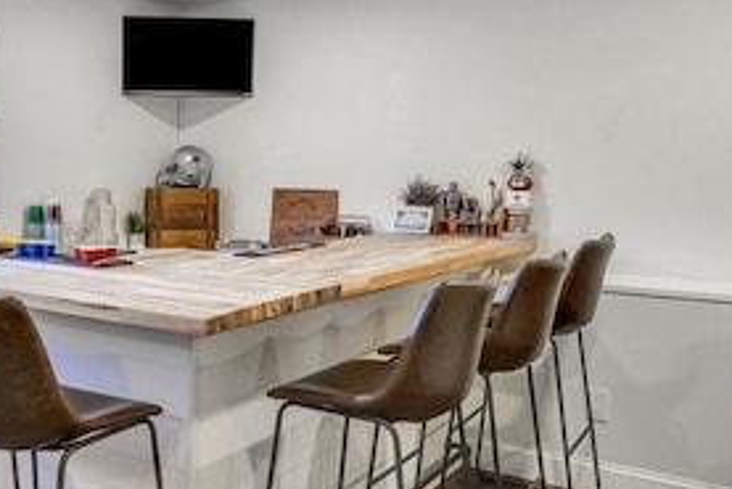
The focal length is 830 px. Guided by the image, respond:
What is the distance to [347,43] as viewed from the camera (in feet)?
14.5

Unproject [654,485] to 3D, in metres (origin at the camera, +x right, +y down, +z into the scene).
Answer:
(1.11, 0.96, 3.81)

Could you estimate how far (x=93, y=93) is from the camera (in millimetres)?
4253

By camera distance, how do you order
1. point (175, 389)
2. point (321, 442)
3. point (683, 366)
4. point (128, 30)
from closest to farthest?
point (175, 389)
point (321, 442)
point (683, 366)
point (128, 30)

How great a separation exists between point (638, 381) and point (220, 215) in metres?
2.29

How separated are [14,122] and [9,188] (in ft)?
1.08

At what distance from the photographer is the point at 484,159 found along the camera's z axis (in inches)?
164

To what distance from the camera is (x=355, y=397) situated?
2.16 m

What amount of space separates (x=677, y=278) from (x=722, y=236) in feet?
0.79

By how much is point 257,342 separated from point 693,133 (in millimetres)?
2271

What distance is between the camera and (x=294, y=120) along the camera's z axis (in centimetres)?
459

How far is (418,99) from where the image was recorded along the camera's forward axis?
4.28 metres

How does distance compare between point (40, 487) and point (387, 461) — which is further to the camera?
point (387, 461)

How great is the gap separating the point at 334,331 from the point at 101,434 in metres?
1.15

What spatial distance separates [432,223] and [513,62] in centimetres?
84

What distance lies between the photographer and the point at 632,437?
12.6 feet

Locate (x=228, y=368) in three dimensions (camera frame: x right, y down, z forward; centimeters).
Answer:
(-39, 34, 229)

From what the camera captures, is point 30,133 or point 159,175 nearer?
point 30,133

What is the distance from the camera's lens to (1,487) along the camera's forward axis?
8.19ft

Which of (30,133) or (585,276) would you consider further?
(30,133)

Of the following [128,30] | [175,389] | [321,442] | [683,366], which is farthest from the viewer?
[128,30]

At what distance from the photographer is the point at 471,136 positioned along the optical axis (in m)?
4.19

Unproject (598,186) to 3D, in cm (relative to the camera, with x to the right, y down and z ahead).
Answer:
(98, -27, 399)
